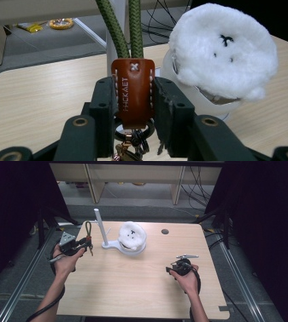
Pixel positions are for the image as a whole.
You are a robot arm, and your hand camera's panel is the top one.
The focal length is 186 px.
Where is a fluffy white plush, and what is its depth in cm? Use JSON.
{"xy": [221, 55], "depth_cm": 25.6}
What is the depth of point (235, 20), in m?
0.26
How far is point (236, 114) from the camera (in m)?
0.32
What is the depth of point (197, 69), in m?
0.24
